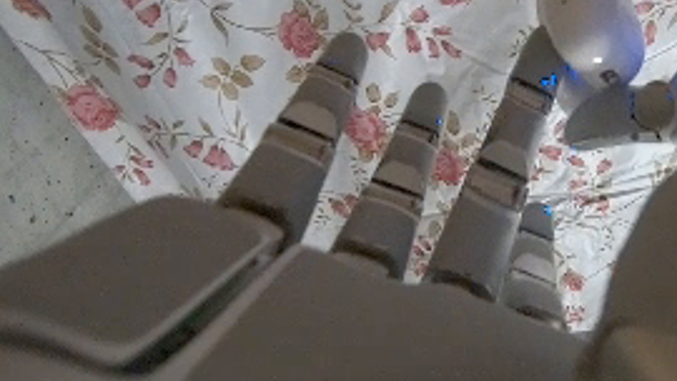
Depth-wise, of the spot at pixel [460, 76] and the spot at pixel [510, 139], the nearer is the spot at pixel [510, 139].
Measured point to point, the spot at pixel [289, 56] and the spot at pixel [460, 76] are 18.9 centimeters apart.
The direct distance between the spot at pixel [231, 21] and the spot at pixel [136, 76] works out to 11.9 centimeters.
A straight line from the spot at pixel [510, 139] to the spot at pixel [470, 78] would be 48.4 centimeters long.
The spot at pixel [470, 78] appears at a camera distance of 59.1 centimeters.
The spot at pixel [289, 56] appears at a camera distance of 64.9 centimeters.
